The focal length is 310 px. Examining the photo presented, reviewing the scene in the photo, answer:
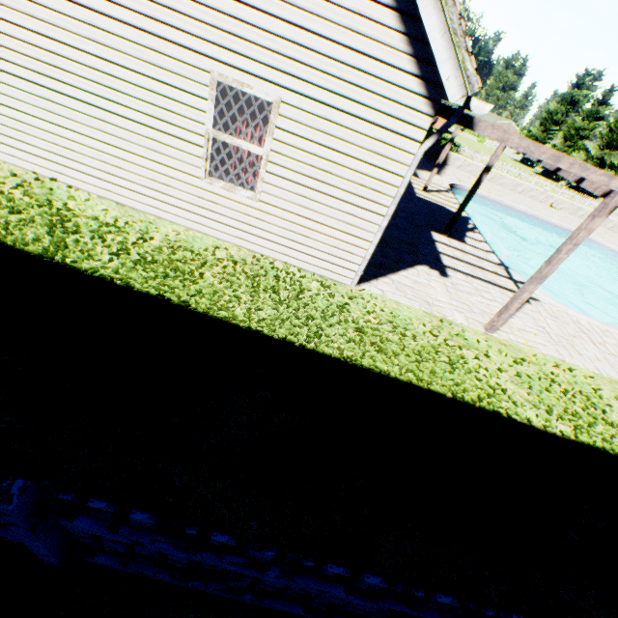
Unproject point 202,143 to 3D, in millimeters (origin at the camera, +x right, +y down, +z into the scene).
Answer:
(-1694, -2629, 4906)

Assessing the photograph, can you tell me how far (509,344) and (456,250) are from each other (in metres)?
4.02

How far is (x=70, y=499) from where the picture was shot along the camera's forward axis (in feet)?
4.87

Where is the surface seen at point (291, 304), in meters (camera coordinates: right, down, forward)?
(-0.29, -0.07, 5.06)

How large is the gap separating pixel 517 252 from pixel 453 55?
20.7 meters

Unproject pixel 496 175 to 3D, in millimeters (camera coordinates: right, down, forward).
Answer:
(13476, -9596, 22172)

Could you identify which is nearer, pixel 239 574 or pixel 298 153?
pixel 239 574

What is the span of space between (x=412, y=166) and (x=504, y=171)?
26.2m

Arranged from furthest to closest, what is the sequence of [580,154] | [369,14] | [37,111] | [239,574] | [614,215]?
1. [580,154]
2. [614,215]
3. [37,111]
4. [369,14]
5. [239,574]

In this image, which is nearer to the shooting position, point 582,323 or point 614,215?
point 582,323

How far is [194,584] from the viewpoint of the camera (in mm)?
2127

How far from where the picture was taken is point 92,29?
13.9 feet

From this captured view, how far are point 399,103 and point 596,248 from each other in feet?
73.5

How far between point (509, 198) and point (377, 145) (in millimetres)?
20248

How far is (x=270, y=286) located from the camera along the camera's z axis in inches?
208

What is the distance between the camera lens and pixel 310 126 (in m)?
4.54

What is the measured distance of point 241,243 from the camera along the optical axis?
5.89 m

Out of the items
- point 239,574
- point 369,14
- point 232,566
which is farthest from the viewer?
point 369,14

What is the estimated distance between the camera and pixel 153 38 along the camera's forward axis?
13.7 ft

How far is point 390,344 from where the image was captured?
5.08 meters

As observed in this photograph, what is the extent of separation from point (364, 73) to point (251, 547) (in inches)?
201

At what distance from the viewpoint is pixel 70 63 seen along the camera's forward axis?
4508 millimetres

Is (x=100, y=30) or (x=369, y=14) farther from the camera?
(x=100, y=30)
